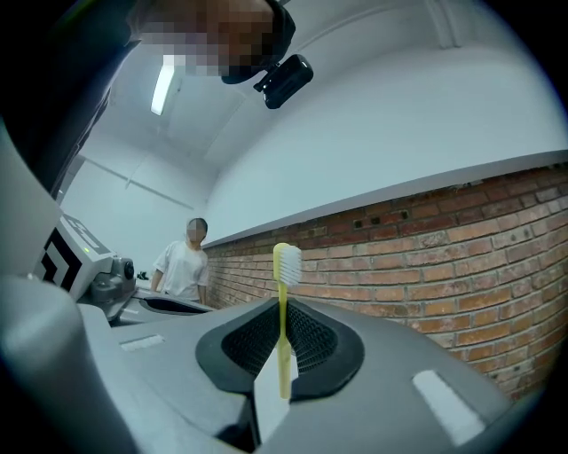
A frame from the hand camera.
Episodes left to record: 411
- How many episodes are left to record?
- There are 411 episodes left to record.
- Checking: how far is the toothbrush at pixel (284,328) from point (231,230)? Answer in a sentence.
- Measured point to point, the toothbrush at pixel (284,328) and point (231,230) are 1068 mm apart.
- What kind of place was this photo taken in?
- An indoor room
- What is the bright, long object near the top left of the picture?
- It is a ceiling light that is switched on.
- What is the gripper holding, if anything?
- The gripper is holding a yellow toothbrush with white bristles.
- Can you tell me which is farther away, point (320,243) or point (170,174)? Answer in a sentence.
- Of the two, point (320,243) and point (170,174), the farther is point (170,174).
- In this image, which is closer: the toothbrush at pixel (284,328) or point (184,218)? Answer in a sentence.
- The nearer to the camera, of the toothbrush at pixel (284,328) and point (184,218), is the toothbrush at pixel (284,328).
